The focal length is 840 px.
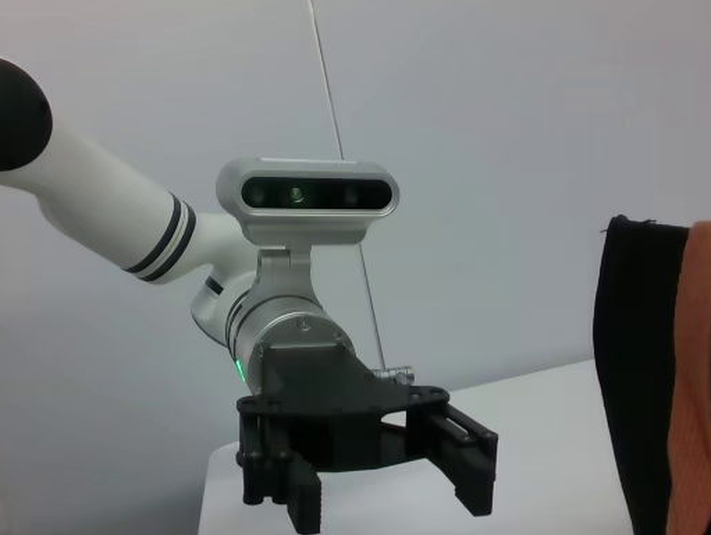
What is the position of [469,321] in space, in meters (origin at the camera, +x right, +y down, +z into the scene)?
(0.118, 0.055, 0.870)

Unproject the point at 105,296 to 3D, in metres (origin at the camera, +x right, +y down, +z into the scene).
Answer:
(-0.243, 0.028, 0.818)

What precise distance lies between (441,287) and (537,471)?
0.913 feet

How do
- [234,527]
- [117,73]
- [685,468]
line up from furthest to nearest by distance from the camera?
[117,73], [234,527], [685,468]

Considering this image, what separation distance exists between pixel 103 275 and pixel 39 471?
8.05 inches

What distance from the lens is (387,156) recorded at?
0.83 metres

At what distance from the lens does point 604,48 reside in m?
0.85

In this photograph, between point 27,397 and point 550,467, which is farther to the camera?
point 27,397

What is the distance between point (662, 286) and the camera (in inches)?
12.08

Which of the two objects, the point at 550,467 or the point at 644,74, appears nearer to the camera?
the point at 550,467

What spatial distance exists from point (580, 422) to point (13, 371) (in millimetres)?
531

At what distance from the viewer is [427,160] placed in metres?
0.84

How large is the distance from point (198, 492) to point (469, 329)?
1.059ft

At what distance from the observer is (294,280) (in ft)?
1.66

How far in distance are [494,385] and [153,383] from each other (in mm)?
344

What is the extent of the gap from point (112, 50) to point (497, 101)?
37.2 cm

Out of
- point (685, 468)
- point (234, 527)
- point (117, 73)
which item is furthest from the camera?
point (117, 73)

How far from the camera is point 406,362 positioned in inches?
34.08

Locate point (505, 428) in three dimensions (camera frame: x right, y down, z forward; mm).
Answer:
(130, 139, 726)

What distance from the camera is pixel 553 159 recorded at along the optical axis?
0.86 metres

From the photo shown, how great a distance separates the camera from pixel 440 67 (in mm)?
830

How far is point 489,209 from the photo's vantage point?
2.813ft
